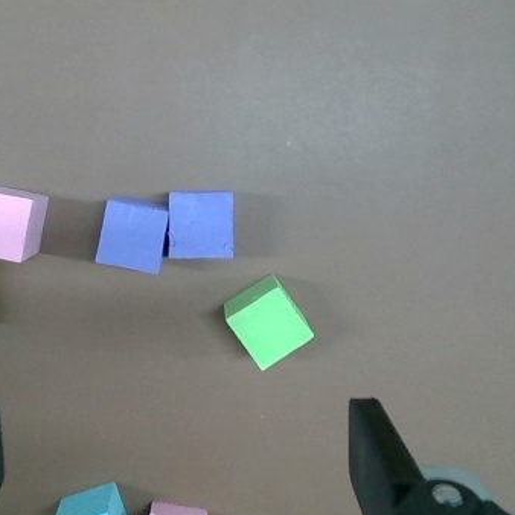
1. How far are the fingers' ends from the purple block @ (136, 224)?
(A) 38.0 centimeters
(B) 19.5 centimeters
(A)
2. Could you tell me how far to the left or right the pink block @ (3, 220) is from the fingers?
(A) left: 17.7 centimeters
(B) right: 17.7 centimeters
(A)
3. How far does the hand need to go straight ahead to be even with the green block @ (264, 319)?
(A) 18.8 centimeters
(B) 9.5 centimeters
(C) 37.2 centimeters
(C)
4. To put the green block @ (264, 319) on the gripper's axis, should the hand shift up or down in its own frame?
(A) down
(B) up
(A)
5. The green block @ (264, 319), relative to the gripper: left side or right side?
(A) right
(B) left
(A)
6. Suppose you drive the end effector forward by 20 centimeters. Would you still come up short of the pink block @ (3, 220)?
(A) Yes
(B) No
(A)
